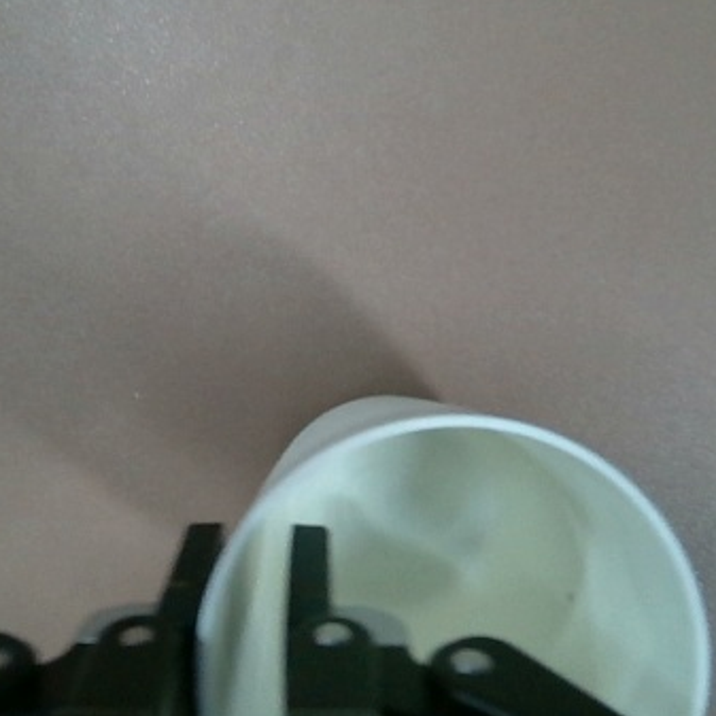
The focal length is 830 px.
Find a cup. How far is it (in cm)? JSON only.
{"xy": [476, 525], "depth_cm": 19.5}
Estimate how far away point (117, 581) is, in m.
0.210
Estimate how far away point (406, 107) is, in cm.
19.9
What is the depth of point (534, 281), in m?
0.201
